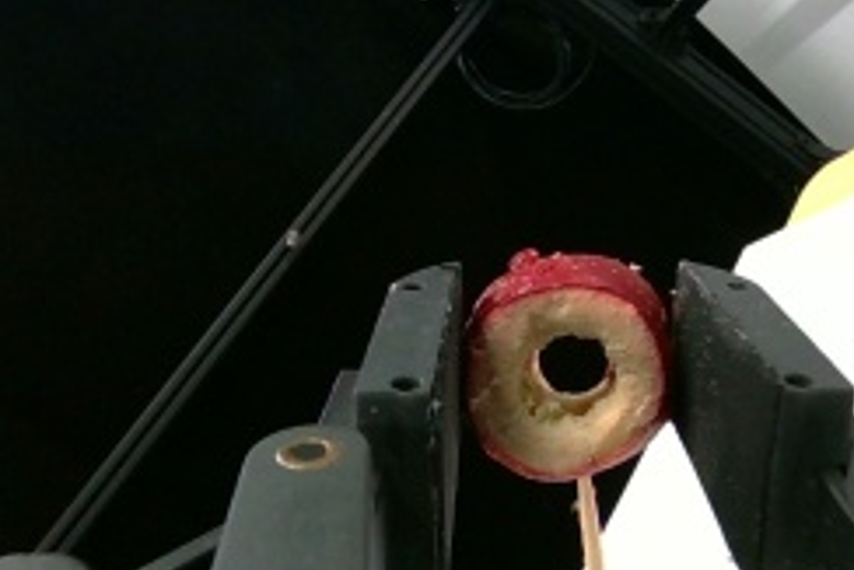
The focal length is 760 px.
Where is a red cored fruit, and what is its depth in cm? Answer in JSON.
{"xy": [572, 302], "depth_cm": 10.2}
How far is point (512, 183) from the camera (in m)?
1.426
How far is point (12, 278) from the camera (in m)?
1.134
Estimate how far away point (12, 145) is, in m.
1.159
